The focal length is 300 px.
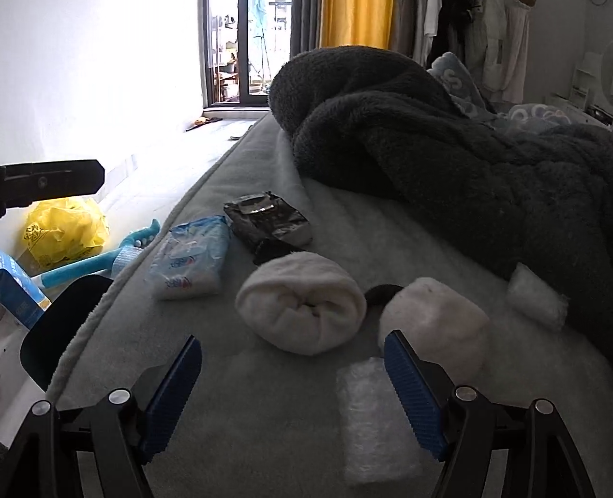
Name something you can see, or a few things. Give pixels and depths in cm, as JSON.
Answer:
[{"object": "grey bed", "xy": [245, 462], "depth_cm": 11.3}, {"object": "blue-and-white wipes pack", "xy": [191, 259], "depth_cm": 19.2}, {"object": "dark fleece blanket", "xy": [462, 162], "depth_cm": 26.2}, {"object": "crumpled black foil wrapper", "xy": [269, 220], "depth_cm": 25.0}]

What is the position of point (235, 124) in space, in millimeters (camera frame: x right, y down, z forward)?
(-509, -915, 1990)

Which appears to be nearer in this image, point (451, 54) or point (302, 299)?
point (302, 299)

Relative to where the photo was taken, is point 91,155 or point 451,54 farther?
point 91,155

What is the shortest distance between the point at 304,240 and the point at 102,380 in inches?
7.36

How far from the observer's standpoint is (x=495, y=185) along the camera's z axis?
25.3cm

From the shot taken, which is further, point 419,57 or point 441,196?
point 419,57

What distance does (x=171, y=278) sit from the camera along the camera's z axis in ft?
0.601

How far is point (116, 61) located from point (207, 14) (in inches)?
42.48

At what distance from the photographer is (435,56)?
1.347 meters

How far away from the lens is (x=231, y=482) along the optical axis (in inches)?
4.09

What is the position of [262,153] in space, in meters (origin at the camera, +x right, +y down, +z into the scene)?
(-0.064, -0.143, 0.423)

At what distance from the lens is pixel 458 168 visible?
0.851 feet

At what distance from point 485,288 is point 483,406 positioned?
0.692ft

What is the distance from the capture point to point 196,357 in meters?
0.104

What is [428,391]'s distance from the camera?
76mm

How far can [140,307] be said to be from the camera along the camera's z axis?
185mm

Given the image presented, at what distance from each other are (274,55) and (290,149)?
2.069 meters
